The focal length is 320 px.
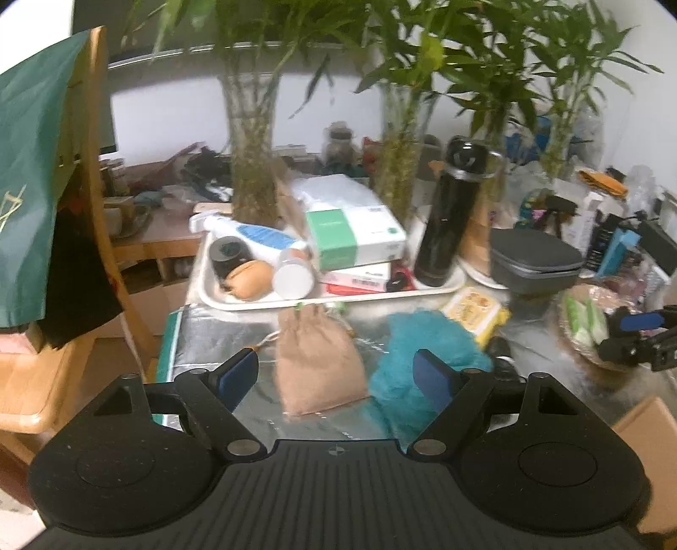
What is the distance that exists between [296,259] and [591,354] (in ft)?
1.65

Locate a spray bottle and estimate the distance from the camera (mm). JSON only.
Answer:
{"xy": [253, 235], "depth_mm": 486}

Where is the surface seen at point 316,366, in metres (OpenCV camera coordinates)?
(-0.022, 0.093, 0.334)

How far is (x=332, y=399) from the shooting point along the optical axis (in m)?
0.32

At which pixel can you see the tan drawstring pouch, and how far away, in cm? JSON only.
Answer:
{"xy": [317, 363], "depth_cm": 33.6}

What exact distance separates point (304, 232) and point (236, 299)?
0.15 m

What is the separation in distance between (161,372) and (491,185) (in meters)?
0.69

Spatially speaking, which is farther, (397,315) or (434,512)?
(397,315)

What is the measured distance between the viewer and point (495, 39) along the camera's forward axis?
1.420 feet

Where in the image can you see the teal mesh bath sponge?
[431,334]

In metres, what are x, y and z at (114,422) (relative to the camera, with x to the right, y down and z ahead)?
(-0.056, 0.036, 0.059)

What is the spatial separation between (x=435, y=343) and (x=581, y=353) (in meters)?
0.33

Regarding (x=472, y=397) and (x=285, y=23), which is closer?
(x=472, y=397)

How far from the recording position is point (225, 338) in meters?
0.38

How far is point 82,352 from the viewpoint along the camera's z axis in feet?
1.23

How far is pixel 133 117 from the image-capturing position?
0.77 meters

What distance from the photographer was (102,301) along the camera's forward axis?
1.467 feet

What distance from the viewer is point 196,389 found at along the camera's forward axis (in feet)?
0.28

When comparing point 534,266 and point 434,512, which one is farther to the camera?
point 534,266

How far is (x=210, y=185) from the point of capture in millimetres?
701

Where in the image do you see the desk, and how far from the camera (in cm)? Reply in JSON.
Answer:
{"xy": [211, 334], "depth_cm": 38.3}
